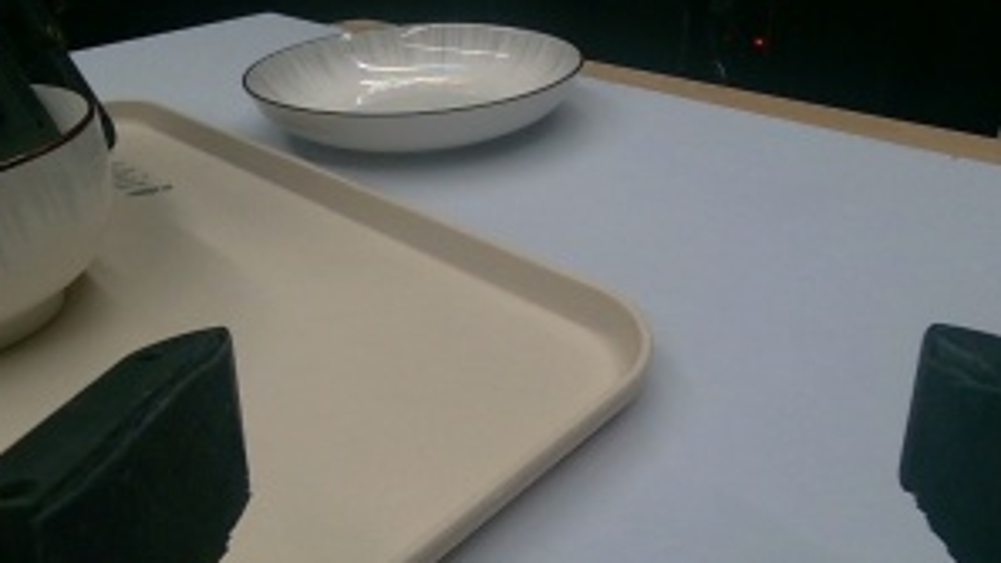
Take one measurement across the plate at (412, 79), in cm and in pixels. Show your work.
Real span ~ 16.2 cm
Edges: (244, 87), (567, 87)
Apparent span = 567 - 244 = 323 px
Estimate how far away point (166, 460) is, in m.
0.07
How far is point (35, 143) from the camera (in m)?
0.24
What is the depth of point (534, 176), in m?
0.33
